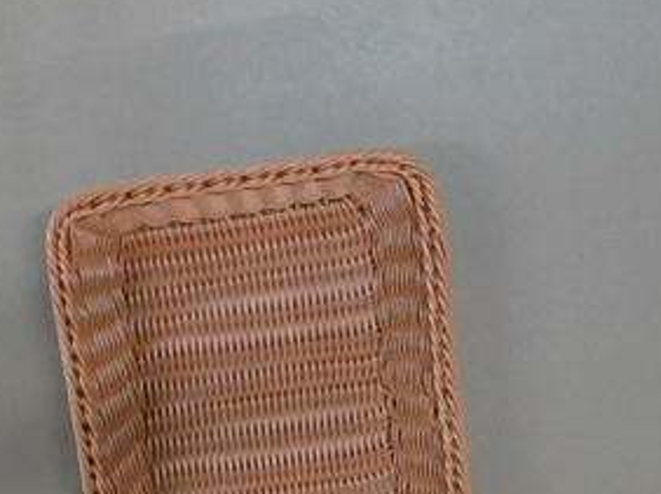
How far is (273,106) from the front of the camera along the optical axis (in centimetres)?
60.5

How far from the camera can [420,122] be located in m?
0.616

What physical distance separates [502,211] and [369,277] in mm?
101

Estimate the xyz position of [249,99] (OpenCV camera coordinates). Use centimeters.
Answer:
(-5.5, -9.8, 60.3)

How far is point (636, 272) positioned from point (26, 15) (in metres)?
0.447

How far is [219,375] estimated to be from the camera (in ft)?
2.029

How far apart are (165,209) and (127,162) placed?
0.149ft

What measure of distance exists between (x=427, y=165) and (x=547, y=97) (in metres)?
0.091

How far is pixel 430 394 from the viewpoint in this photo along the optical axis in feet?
1.940

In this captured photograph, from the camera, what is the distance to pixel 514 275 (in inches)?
24.97

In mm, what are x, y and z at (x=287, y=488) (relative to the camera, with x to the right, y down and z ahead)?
(-31, 169, 632)

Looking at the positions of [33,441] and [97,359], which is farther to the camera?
[33,441]

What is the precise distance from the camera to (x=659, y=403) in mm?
655

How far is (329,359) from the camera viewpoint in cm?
62.5

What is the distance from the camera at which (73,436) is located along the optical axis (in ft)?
2.021

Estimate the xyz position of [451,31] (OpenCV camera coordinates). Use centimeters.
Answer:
(7.9, -14.3, 61.0)

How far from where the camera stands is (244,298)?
0.614 metres

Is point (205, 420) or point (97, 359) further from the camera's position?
point (205, 420)

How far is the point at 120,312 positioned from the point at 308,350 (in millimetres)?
130

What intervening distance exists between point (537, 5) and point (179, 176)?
0.868ft

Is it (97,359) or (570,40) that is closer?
(97,359)
